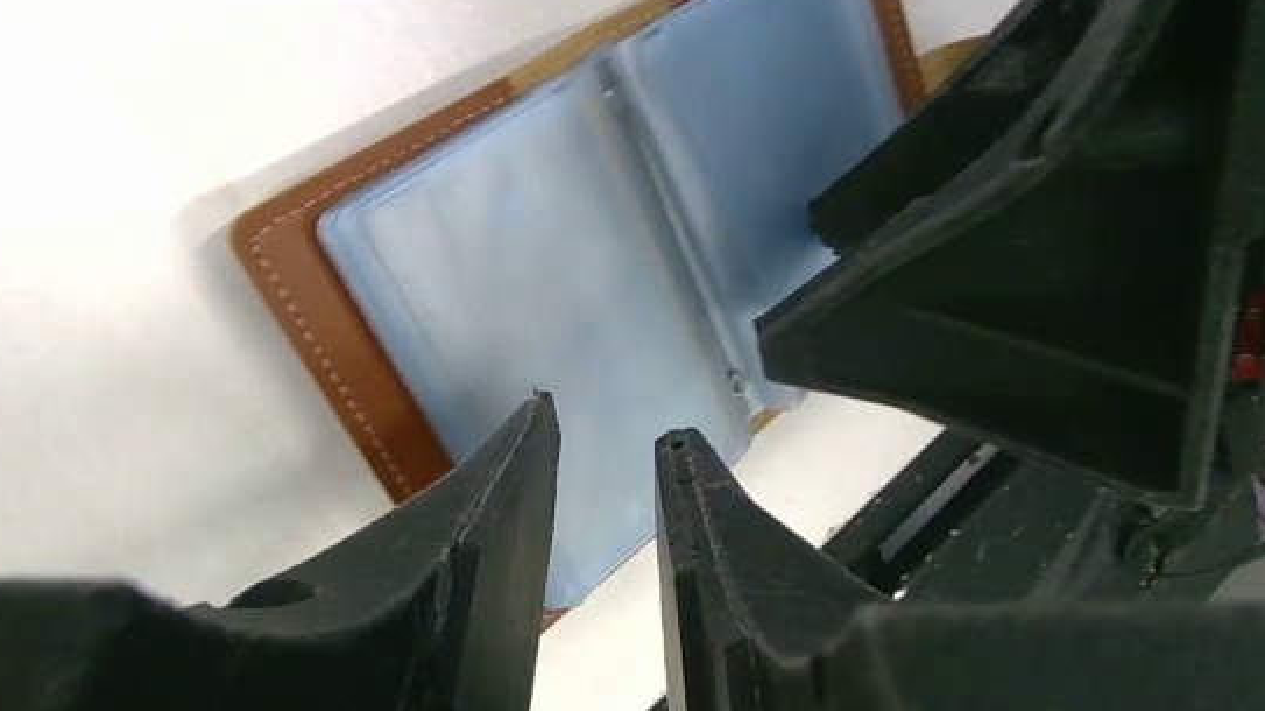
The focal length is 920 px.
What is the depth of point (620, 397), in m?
0.20
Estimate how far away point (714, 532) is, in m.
0.10
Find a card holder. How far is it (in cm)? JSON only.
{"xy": [581, 234], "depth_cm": 18.9}
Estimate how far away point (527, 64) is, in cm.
17.9
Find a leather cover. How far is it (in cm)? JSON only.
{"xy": [276, 241], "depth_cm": 16.2}
